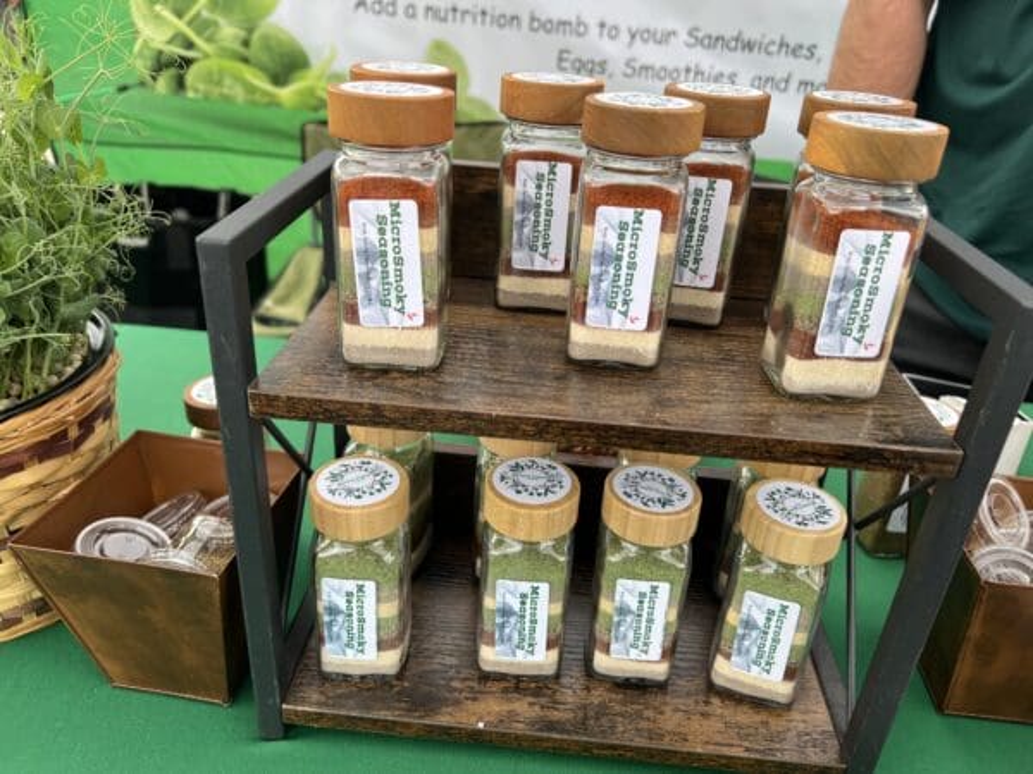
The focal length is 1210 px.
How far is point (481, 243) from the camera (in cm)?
61.5
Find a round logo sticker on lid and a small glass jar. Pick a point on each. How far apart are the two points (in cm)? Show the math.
Round logo sticker on lid: at (884, 122), depth ≈ 46.3 cm
Small glass jar: at (393, 222), depth ≈ 47.5 cm
Gap in the image plane ≈ 19.3 cm
Depth gap = 47.5 − 46.3 = 1.2 cm
Straight-line distance = √(gap in the image plane² + depth gap²) = √(19.3² + 1.2²) = 19.3 cm
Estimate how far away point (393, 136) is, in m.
0.46
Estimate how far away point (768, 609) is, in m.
0.54
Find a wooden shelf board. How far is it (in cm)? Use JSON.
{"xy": [596, 398], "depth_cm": 48.8}
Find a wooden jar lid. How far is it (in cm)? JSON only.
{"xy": [877, 147], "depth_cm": 44.4}
